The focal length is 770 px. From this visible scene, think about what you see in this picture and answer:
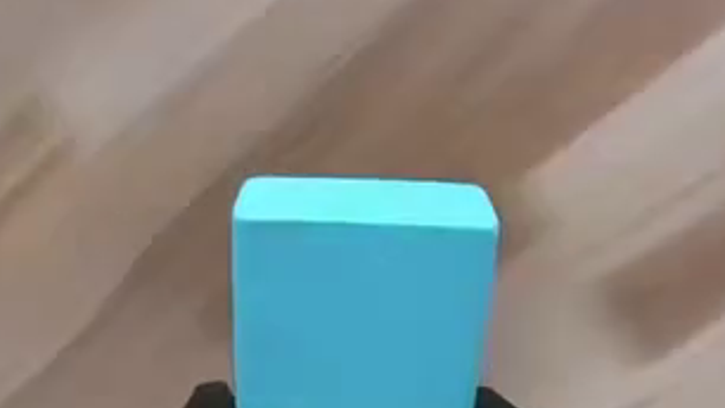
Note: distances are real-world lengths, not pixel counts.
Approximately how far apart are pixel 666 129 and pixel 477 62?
0.033 metres

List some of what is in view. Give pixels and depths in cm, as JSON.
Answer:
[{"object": "light blue block", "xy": [361, 378], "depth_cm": 9.1}]

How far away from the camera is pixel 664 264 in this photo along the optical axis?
0.132 meters

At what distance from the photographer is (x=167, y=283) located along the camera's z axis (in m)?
0.119

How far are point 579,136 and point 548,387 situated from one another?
0.145 ft

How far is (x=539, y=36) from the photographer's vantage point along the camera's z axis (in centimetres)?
11.8

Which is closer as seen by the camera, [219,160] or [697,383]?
[219,160]

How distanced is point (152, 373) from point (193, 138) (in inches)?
1.56

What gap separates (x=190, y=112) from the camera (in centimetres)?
11.3

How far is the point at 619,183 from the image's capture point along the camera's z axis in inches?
4.97

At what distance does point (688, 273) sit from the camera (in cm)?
13.3

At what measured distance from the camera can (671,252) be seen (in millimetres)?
131

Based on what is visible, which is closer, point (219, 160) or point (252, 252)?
point (252, 252)

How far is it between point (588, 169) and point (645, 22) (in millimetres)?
23

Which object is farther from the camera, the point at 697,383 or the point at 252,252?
the point at 697,383

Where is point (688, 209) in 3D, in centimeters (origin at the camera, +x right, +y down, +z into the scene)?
(5.3, 0.1, 12.9)

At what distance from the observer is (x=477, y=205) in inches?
3.59

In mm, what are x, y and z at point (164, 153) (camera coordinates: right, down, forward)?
(-29, -7, 114)
